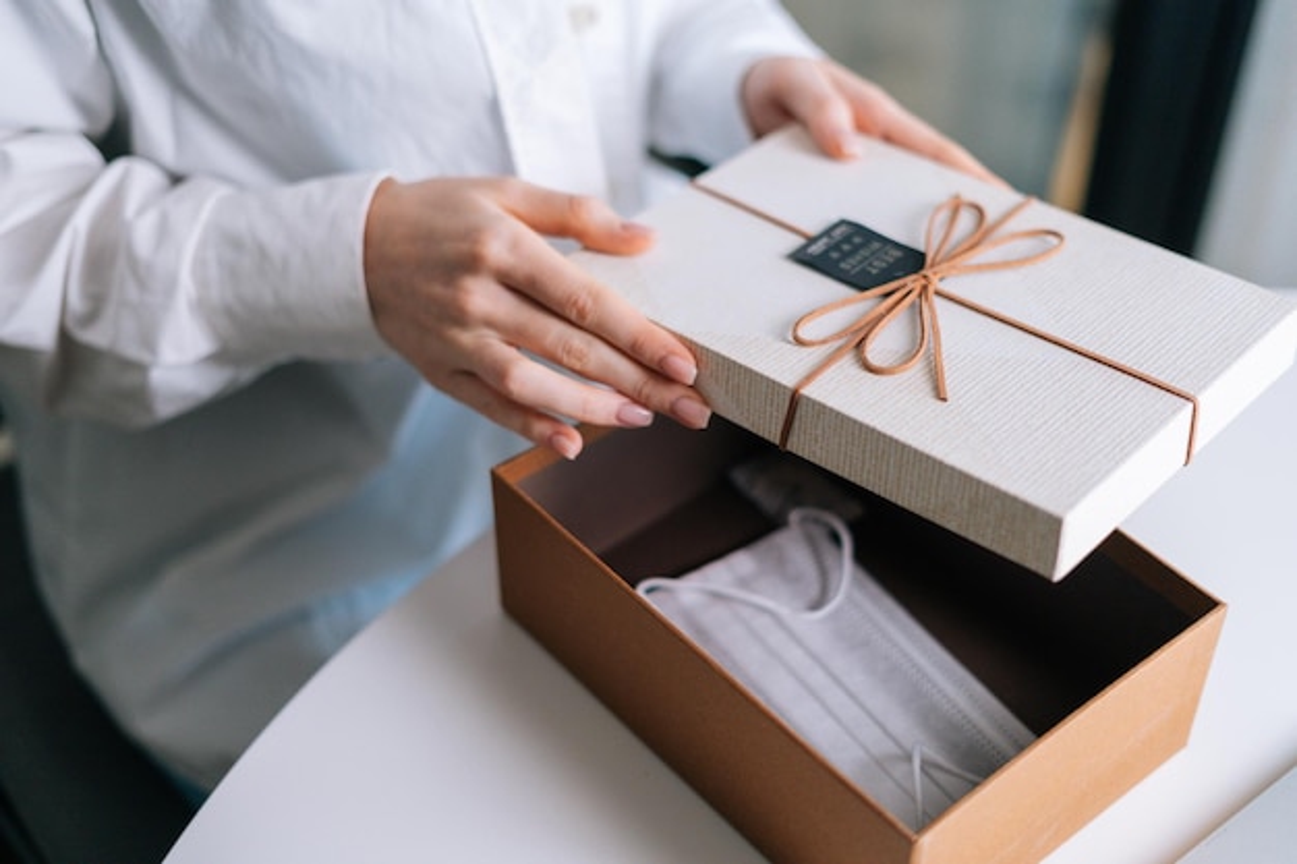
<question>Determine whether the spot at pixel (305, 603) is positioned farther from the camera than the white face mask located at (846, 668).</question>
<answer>yep</answer>
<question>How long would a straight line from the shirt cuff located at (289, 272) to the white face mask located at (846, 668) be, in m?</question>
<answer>around 0.317 metres</answer>
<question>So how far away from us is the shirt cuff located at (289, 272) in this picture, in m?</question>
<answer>around 0.949 metres</answer>
